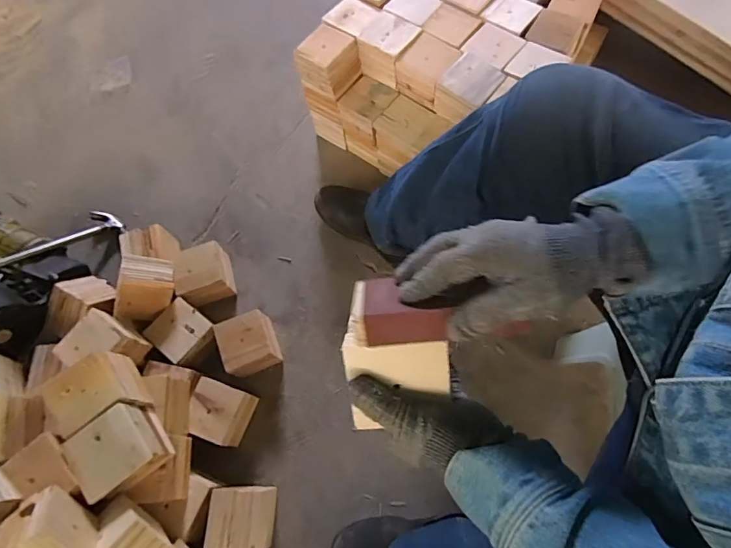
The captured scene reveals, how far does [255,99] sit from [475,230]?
3.203ft

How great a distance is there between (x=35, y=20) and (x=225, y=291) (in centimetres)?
110.9

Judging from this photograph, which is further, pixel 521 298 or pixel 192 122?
pixel 192 122

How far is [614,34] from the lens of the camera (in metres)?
1.017

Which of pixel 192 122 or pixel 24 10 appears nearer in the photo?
pixel 192 122

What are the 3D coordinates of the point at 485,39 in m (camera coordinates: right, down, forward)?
(0.232, -0.451, 0.864)

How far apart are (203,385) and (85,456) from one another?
212 millimetres

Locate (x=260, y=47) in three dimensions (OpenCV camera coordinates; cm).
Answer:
(-27.9, -60.6, 124.6)

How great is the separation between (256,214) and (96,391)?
500 millimetres

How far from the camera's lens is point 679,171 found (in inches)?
13.20

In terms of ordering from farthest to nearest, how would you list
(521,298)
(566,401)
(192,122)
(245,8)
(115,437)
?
(245,8) → (192,122) → (566,401) → (115,437) → (521,298)

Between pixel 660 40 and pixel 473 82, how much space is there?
49.2 cm

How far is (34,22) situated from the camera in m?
1.386

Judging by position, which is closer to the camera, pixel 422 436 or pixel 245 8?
pixel 422 436

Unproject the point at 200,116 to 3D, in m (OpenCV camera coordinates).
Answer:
(-0.415, -0.398, 1.188)

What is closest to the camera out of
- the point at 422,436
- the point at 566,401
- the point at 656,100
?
the point at 422,436

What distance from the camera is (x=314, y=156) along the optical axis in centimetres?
111.6

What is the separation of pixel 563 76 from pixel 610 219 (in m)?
0.264

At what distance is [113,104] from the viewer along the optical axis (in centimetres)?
123.0

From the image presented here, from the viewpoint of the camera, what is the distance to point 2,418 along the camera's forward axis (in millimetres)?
706

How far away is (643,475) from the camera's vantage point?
1.124 ft

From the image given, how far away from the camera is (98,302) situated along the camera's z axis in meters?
0.893

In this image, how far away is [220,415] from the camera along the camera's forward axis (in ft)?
2.694
